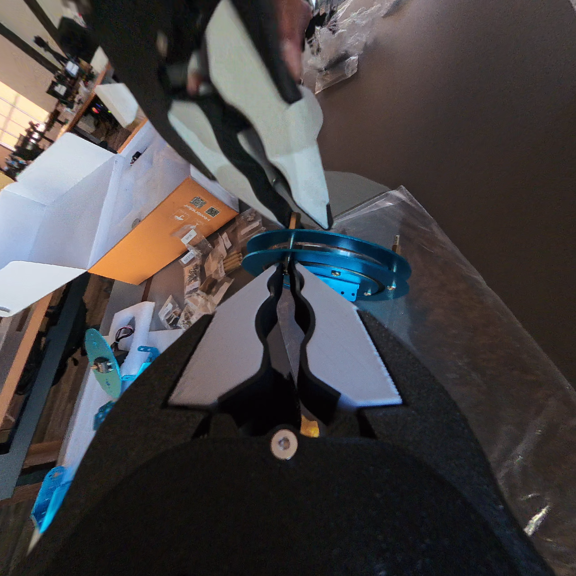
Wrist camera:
| the surface at (446,300) distance to camera | 18.6 cm. |
| depth at the surface at (481,55) | 22.8 cm. |
| camera range to the surface at (397,36) | 29.6 cm. |
| depth to the surface at (514,440) | 14.5 cm. |
| depth order the surface at (100,372) vs the surface at (514,231) - farther | The surface at (100,372). |
| distance the surface at (514,440) to the surface at (397,36) | 42.7 cm. |
| the surface at (331,327) camera depth | 8.8 cm. |
